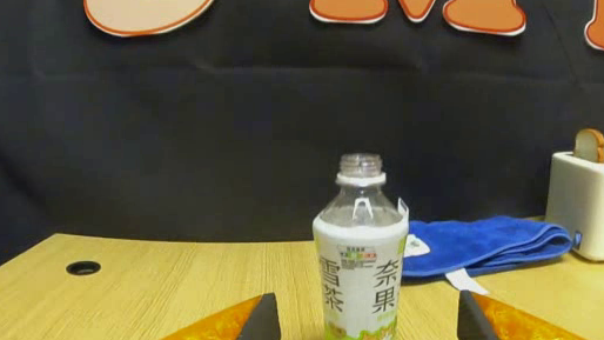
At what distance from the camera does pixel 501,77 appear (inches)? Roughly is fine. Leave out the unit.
22
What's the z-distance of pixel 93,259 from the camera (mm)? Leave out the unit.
548
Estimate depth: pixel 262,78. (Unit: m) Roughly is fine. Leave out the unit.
0.56
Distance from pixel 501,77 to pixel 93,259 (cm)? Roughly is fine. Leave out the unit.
78
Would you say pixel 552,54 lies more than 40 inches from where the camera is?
no
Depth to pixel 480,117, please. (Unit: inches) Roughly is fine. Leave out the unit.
23
